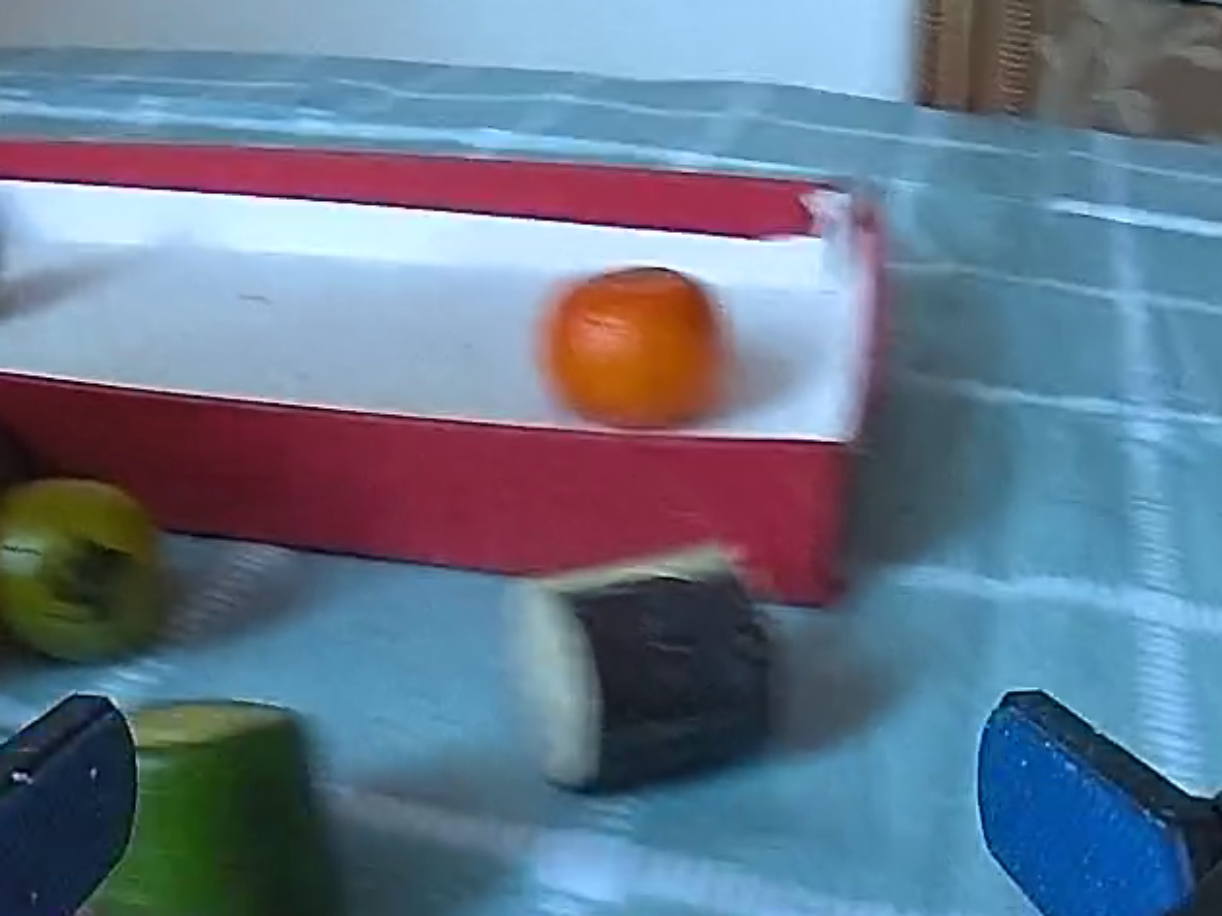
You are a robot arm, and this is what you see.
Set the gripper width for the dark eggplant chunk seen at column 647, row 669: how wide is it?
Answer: Measured across, the dark eggplant chunk seen at column 647, row 669 comes to 0.041 m.
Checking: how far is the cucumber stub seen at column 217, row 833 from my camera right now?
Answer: Along the camera's viewing axis, the cucumber stub seen at column 217, row 833 is 0.166 m out.
